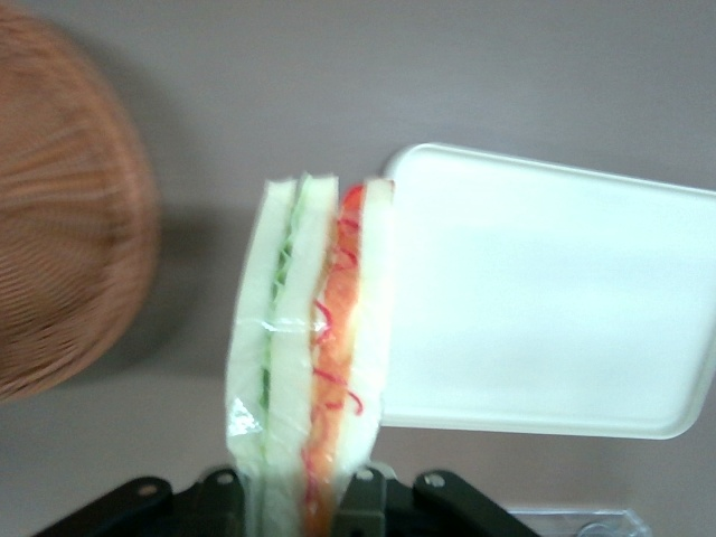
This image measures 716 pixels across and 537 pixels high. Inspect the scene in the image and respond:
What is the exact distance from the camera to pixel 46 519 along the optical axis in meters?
0.41

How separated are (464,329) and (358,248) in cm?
29.8

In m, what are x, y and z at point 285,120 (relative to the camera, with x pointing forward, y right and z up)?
(0.355, -0.062, 0.126)

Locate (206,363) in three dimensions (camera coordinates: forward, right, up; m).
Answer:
(0.392, -0.140, -0.081)

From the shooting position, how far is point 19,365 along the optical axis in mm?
333

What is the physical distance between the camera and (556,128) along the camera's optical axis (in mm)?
386

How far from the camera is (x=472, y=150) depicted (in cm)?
38.0

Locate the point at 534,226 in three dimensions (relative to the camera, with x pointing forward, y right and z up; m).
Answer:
(0.402, 0.161, 0.044)

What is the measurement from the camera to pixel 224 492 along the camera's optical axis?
105 mm

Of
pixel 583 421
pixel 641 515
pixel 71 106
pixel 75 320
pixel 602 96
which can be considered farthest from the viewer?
pixel 641 515

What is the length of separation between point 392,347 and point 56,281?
0.29 m

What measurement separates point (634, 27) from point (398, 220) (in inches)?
10.41

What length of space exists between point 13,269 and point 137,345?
0.356 ft

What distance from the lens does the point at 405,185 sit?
37.8 centimetres

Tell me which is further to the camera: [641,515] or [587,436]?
[641,515]

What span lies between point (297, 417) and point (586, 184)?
0.38 metres

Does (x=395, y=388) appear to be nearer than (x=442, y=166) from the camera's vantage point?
No

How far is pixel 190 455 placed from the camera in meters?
0.41

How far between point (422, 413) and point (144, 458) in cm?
26.7

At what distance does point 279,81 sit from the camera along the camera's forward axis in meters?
0.35

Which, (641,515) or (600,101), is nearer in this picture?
(600,101)

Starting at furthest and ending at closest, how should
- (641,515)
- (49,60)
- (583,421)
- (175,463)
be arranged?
(641,515)
(583,421)
(175,463)
(49,60)

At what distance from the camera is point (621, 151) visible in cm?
39.9
